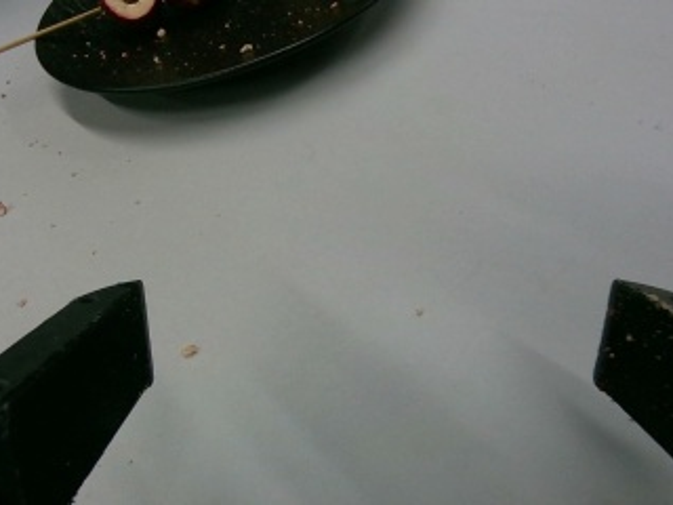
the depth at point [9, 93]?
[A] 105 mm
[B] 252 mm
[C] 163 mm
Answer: [B]
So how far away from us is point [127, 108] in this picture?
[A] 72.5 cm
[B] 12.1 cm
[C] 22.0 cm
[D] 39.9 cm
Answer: [C]
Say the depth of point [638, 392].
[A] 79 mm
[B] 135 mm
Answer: [A]
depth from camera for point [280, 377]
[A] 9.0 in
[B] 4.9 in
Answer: [B]
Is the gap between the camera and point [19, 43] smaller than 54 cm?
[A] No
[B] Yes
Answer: [B]
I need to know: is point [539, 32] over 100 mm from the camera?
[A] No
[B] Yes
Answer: [B]
